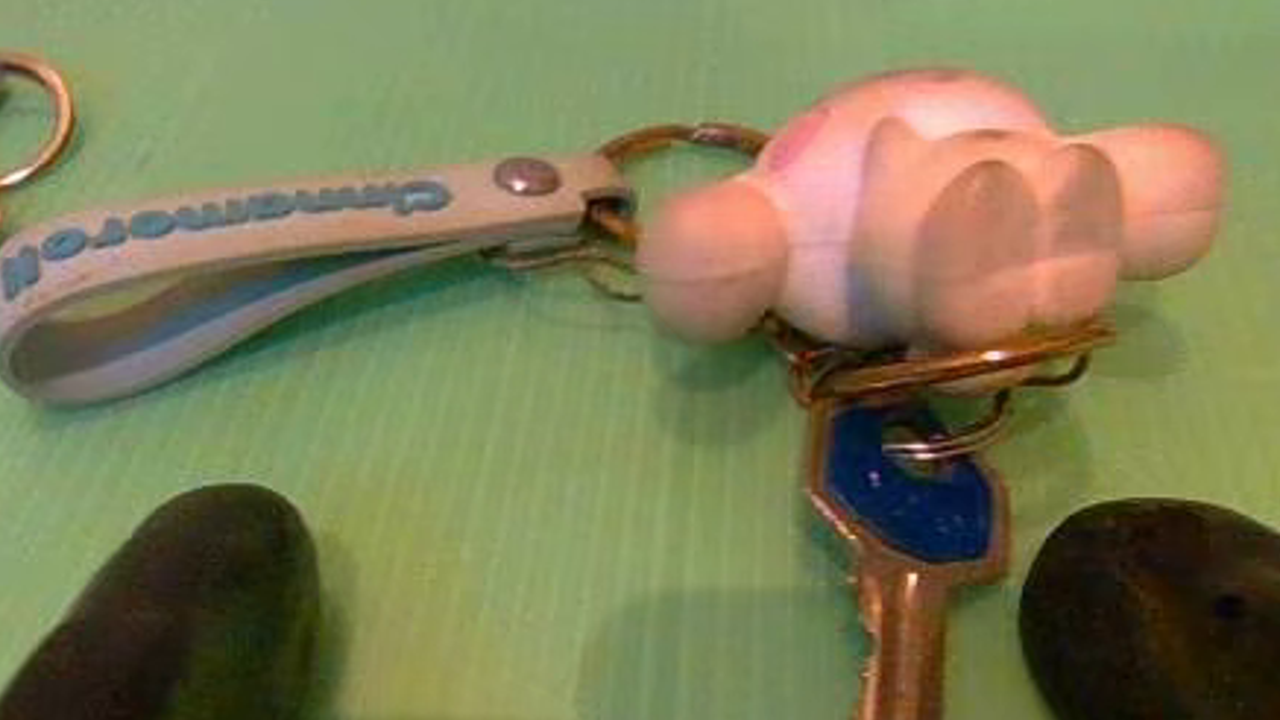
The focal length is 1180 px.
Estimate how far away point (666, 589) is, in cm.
10.5
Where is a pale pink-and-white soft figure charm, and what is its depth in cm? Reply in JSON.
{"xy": [924, 229], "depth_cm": 9.5}
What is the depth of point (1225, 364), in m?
0.118
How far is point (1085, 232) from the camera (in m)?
0.099
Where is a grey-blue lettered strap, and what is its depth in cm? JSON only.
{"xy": [250, 241], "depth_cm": 11.6}
